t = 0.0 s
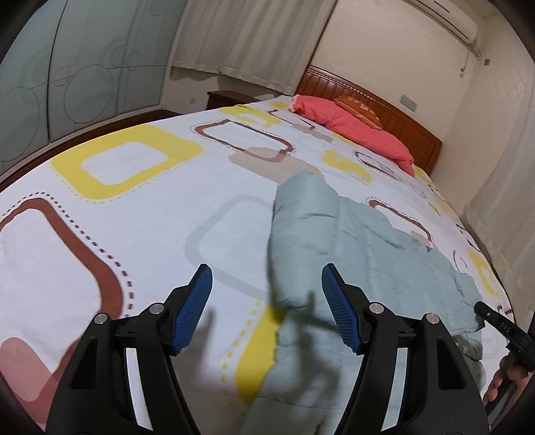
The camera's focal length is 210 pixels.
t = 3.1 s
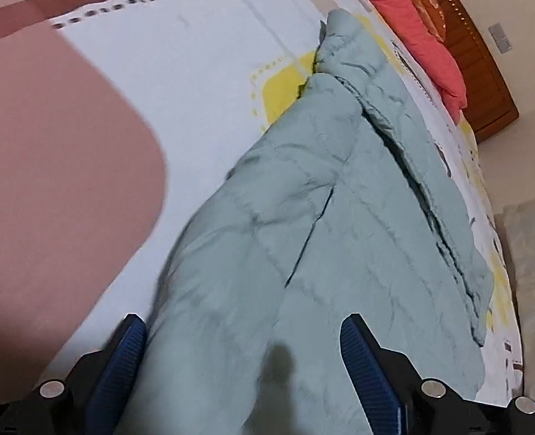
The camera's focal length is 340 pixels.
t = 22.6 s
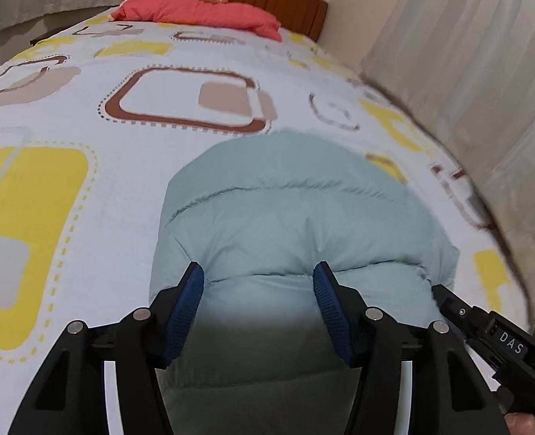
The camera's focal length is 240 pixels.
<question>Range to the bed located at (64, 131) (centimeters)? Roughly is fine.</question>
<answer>19 centimeters.</answer>
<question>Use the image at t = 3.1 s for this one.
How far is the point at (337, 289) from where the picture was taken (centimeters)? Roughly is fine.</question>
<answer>19 centimeters.</answer>
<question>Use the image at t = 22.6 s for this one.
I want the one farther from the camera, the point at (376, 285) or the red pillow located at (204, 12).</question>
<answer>The red pillow located at (204, 12).</answer>
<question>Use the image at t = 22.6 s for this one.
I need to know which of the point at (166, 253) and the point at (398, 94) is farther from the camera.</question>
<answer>The point at (398, 94).</answer>
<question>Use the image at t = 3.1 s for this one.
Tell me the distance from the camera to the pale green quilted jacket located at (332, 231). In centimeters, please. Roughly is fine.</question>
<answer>21 centimeters.</answer>
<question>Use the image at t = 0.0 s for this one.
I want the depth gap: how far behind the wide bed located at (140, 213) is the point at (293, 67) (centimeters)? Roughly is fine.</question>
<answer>111 centimeters.</answer>
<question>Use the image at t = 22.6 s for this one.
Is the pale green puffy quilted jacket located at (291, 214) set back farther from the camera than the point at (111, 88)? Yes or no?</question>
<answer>No.</answer>
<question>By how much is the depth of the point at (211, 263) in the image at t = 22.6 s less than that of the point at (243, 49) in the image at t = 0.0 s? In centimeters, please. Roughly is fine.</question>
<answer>117 centimeters.</answer>
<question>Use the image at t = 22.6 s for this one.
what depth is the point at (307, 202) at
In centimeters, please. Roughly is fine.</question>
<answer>13 centimeters.</answer>
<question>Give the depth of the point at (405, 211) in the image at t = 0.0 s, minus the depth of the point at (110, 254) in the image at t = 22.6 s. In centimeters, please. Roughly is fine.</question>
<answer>37 centimeters.</answer>
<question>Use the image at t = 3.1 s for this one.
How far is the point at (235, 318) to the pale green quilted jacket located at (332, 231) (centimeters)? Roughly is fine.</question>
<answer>10 centimeters.</answer>
